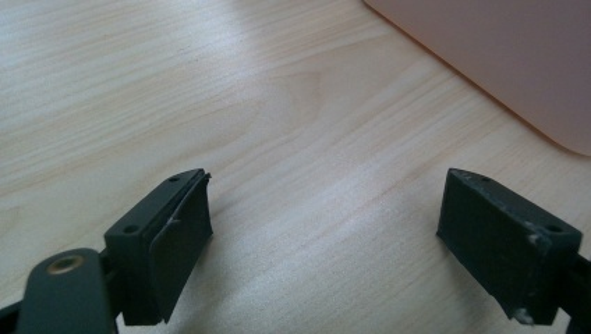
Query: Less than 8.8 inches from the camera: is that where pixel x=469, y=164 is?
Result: yes
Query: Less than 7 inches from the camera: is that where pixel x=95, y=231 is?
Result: yes
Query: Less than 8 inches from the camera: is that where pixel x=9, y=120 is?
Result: yes
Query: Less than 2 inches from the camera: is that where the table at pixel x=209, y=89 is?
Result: no
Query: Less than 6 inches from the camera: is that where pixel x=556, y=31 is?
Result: yes
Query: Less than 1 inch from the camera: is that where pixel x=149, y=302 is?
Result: no
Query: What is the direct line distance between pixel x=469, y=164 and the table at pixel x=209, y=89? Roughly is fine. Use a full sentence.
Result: The segment joining pixel x=469, y=164 and the table at pixel x=209, y=89 has a length of 4 inches.
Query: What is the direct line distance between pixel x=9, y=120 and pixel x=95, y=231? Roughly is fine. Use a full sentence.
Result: Between pixel x=9, y=120 and pixel x=95, y=231, the distance is 3 inches.
